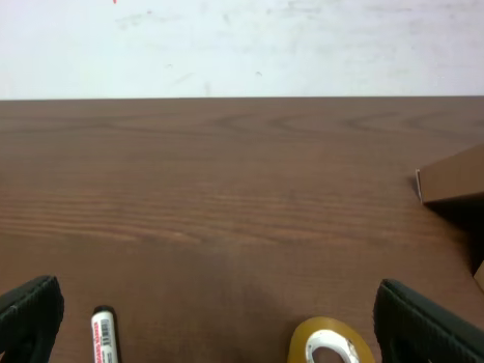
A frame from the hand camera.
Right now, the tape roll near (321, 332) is 7 inches from the gripper tips.
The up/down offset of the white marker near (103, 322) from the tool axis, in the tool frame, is 5 inches down.
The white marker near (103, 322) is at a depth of 10 inches.
